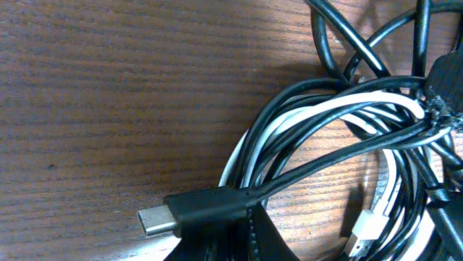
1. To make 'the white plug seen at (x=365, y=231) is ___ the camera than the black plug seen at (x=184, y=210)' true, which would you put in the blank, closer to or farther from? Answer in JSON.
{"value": "farther from"}
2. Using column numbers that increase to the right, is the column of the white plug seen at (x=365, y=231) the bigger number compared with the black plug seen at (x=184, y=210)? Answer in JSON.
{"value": "yes"}
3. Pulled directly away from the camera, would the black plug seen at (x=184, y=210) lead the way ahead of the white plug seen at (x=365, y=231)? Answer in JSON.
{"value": "no"}
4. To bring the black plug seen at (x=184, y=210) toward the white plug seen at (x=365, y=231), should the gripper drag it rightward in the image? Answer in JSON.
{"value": "yes"}
